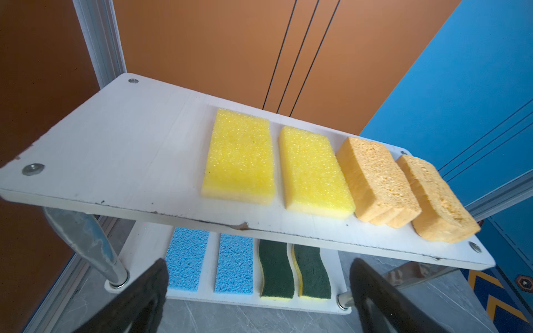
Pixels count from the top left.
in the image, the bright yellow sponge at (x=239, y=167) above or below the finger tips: above
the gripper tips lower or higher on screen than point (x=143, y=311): higher
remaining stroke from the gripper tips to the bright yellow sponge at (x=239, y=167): 10.1 centimeters
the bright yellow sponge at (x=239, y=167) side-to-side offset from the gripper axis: left by 1.8 centimeters
